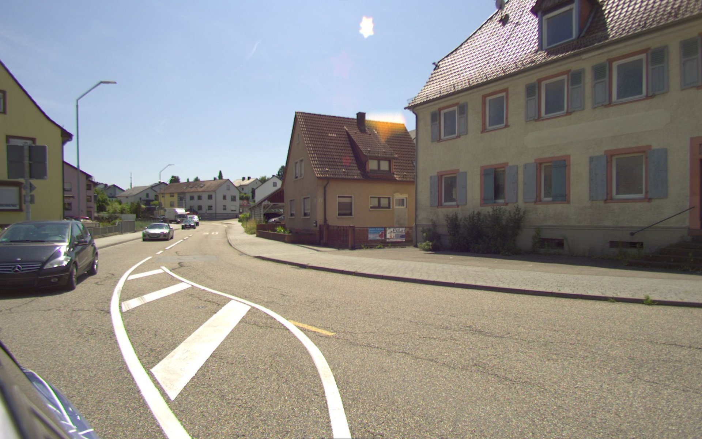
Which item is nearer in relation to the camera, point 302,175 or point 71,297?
point 71,297

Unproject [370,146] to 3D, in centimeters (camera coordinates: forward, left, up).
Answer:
(2624, -176, 500)

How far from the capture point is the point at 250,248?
70.1 feet

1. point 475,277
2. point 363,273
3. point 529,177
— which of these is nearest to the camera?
point 475,277

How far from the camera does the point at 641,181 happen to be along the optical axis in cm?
1187

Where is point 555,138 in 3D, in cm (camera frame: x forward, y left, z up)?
(1370, -788, 291)

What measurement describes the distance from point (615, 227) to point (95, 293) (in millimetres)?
15201

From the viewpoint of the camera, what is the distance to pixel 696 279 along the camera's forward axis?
849cm

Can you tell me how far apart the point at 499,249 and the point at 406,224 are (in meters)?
11.8

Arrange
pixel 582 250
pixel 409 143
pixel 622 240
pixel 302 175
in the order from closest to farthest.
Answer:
pixel 622 240
pixel 582 250
pixel 302 175
pixel 409 143

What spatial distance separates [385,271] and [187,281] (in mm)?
5563

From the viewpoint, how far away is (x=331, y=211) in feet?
77.9

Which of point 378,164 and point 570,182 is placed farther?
point 378,164

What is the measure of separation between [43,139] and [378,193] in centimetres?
2153

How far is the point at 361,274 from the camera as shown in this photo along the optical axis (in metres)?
10.3

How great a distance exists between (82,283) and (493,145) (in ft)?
50.3

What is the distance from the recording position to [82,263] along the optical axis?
31.0 ft

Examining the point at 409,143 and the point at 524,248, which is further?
the point at 409,143

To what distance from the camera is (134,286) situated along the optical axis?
9056mm

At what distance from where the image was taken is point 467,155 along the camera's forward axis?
16672mm

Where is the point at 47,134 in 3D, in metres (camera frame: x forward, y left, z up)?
(22.99, 18.80, 5.13)

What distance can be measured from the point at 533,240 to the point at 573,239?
1424mm

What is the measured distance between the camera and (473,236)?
15663 mm
